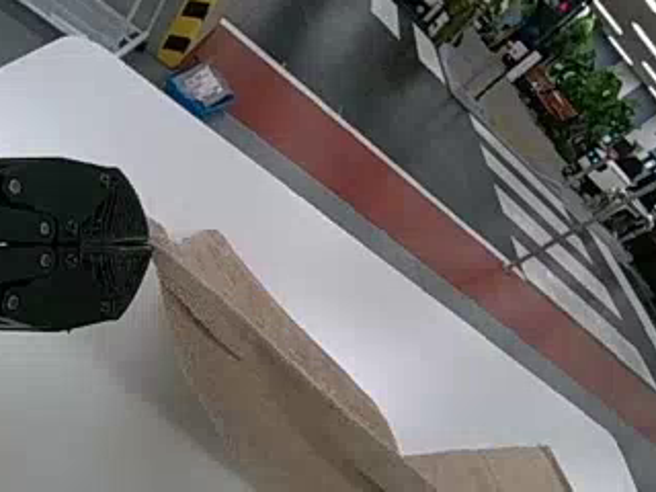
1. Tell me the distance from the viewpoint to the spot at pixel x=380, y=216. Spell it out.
nine feet
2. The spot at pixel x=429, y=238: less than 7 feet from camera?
no
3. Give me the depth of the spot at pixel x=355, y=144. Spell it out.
ten feet
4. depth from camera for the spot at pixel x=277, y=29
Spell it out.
eleven feet
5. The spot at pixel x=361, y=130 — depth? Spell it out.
eleven feet
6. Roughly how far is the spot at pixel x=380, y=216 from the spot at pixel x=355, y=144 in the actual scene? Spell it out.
two feet
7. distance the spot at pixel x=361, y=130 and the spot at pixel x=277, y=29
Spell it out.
three feet
